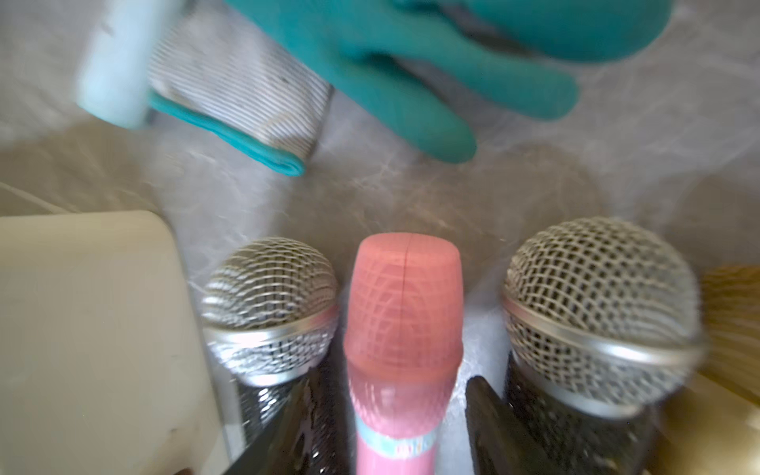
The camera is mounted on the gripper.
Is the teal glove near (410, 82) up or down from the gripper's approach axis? up
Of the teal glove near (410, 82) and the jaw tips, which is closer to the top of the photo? The teal glove near (410, 82).
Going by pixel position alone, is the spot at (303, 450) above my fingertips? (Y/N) N.
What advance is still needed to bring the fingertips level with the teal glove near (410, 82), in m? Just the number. 0.050
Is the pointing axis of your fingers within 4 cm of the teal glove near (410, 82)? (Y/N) N.
